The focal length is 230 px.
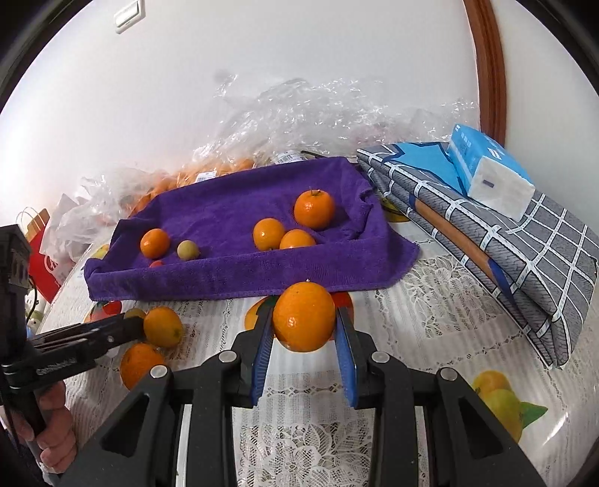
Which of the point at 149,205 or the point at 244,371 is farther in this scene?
the point at 149,205

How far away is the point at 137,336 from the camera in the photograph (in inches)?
5.74

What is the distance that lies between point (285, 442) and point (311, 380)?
4.4cm

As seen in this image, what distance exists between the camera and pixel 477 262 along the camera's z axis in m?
0.152

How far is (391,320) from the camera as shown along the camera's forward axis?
0.495 ft

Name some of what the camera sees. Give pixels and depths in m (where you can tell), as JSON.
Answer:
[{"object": "folded checked cloth", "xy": [505, 239]}, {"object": "tablecloth", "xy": [431, 318], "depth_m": 0.144}, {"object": "tissue pack", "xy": [486, 168], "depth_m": 0.173}, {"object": "red bag", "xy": [40, 262]}, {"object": "purple towel", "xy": [262, 273], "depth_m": 0.174}]

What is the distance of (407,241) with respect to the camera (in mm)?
203

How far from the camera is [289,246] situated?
187mm

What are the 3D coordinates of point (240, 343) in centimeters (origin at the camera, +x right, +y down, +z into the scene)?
(-2.5, 3.5, 8.4)

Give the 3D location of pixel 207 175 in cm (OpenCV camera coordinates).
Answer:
(-17.9, -14.7, 38.1)

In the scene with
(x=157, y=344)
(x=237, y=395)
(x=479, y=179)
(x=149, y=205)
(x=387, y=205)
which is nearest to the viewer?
(x=237, y=395)

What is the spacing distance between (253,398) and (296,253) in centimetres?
11.6

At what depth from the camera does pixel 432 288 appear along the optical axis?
16.4 centimetres

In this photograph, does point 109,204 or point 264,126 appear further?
point 264,126

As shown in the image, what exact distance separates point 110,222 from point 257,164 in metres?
0.322

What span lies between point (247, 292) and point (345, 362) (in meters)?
0.120

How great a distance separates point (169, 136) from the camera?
1.345 feet

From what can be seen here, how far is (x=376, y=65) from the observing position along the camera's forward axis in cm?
33.2
